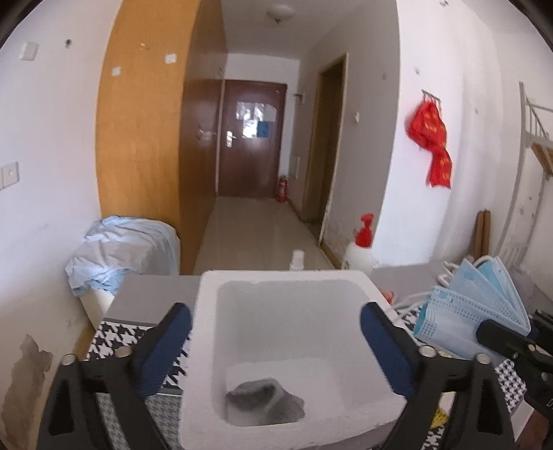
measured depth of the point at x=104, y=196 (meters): 1.1
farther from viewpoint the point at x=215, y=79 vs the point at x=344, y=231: point at x=215, y=79
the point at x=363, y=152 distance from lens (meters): 1.6
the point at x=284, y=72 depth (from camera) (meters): 3.2
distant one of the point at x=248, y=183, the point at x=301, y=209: point at x=248, y=183
